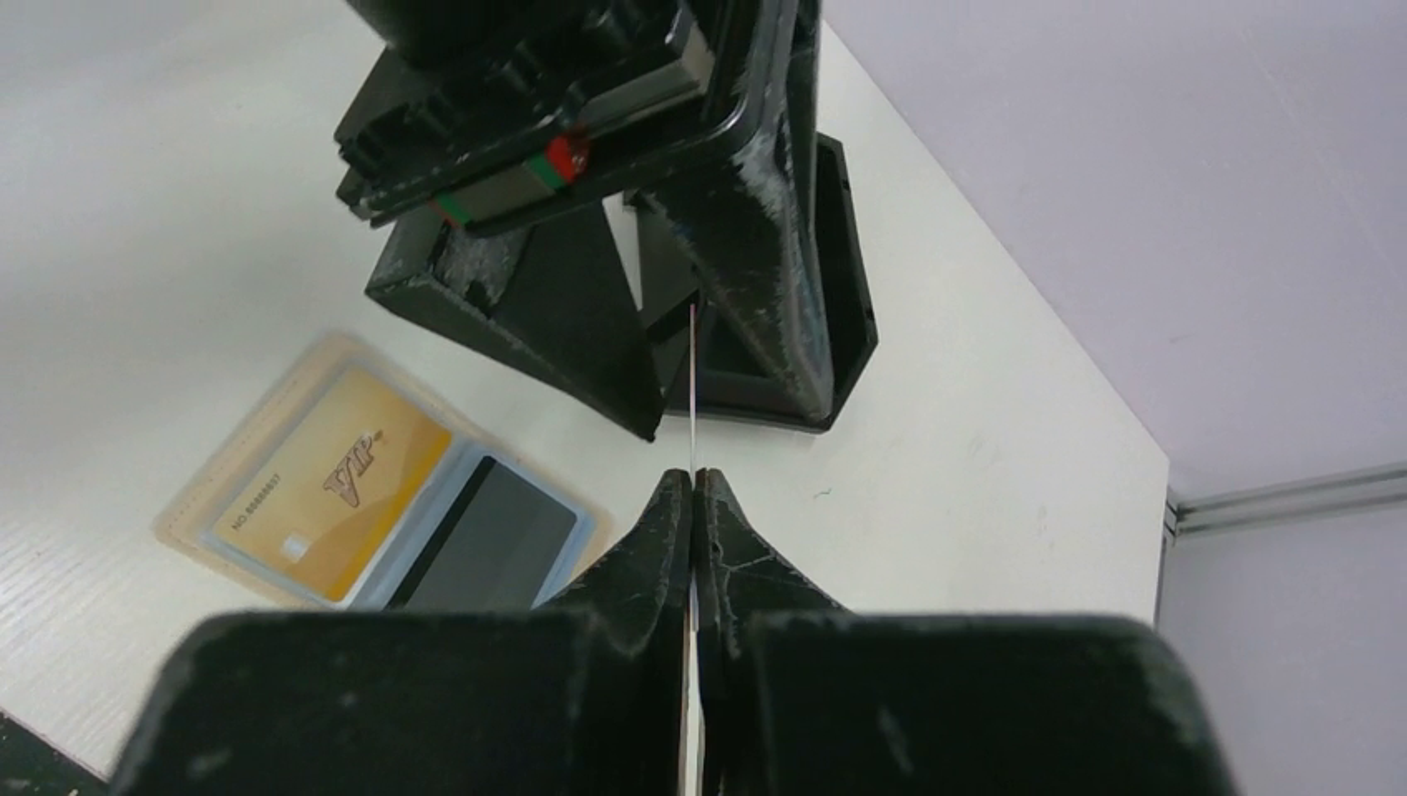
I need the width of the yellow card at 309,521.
55 millimetres
